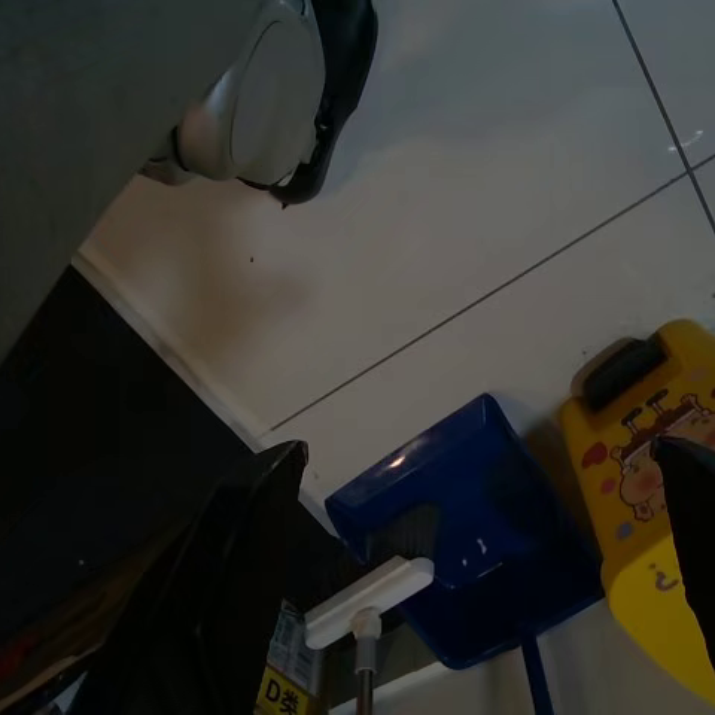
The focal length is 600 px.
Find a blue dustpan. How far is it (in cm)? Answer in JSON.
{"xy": [466, 536], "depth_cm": 79.9}
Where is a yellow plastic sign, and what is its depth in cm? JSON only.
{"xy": [636, 542], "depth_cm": 47.5}
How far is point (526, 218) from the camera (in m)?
0.64
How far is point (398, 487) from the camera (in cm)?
77.5
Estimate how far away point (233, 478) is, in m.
0.09
